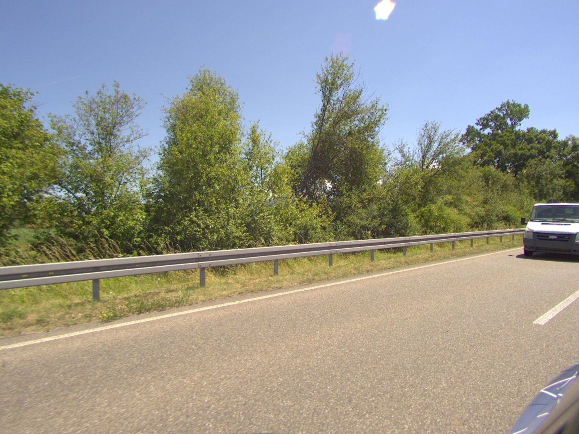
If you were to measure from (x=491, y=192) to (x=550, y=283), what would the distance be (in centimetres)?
2367

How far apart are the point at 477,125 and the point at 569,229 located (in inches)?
2146

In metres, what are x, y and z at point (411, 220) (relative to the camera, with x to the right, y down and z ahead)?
(5.78, 0.16, 17.62)

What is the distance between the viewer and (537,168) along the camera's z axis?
4334cm

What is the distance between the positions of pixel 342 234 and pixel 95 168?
421 inches

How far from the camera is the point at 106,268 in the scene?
576 centimetres

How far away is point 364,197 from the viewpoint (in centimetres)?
1843

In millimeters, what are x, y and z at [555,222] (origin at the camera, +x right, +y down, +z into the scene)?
(9290, 180, 13304)

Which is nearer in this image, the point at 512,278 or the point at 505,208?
the point at 512,278

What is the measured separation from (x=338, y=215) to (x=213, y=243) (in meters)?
8.17

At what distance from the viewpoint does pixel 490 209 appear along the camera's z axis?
27.7 meters

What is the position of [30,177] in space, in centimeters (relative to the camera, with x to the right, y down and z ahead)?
(-707, -105, 932)

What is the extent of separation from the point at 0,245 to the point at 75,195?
4.19 m

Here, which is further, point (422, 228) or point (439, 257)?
point (422, 228)

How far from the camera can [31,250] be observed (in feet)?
28.5

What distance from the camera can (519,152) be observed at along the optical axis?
46.0 metres

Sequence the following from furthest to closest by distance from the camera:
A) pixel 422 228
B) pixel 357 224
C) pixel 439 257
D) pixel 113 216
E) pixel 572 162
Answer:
pixel 572 162
pixel 422 228
pixel 357 224
pixel 439 257
pixel 113 216

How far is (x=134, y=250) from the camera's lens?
10.1 meters

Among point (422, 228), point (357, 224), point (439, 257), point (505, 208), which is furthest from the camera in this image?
point (505, 208)

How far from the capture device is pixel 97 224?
9005mm

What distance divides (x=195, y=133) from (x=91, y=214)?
393 cm

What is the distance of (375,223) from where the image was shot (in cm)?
1626

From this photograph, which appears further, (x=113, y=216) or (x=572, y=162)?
(x=572, y=162)
